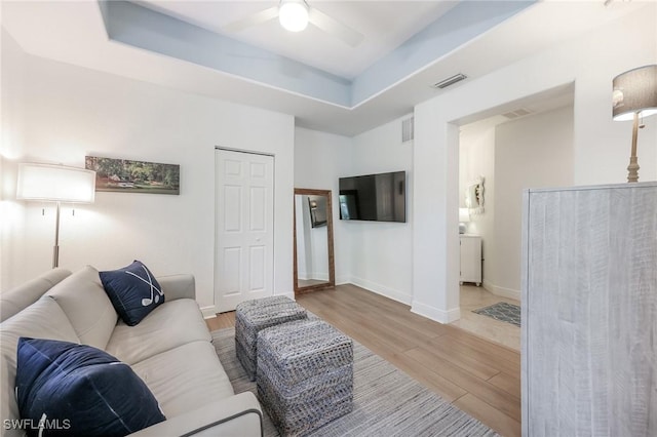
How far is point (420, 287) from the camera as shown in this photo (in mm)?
3289

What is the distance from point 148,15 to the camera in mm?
2275

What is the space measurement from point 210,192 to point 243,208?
1.54 feet

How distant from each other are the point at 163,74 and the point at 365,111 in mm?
2410

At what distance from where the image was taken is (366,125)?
414 centimetres

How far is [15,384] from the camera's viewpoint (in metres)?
0.79

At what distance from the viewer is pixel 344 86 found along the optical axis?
3.47m

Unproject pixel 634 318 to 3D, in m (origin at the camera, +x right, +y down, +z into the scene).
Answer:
(1.25, 0.41, 1.03)

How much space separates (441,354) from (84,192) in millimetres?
3465

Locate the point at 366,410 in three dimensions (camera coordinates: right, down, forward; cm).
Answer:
(25, 125, 165)

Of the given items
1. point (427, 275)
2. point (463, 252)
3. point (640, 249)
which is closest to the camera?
point (640, 249)

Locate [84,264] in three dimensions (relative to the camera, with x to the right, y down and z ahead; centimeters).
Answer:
(-241, 45, 250)

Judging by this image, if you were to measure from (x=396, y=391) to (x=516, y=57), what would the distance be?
299cm

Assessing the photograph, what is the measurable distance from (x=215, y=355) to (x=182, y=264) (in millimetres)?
1833

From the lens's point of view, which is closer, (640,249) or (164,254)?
(640,249)

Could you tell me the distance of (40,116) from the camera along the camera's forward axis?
2.32 metres

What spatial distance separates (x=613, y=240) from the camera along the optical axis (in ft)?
3.56

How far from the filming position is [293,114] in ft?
11.9

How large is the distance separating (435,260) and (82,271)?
3.33 metres

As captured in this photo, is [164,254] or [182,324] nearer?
[182,324]

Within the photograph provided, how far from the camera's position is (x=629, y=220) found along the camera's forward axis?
105cm

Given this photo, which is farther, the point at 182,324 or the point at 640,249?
the point at 182,324

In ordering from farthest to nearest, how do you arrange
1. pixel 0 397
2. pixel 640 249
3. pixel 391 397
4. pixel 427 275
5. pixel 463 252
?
pixel 463 252 → pixel 427 275 → pixel 391 397 → pixel 640 249 → pixel 0 397
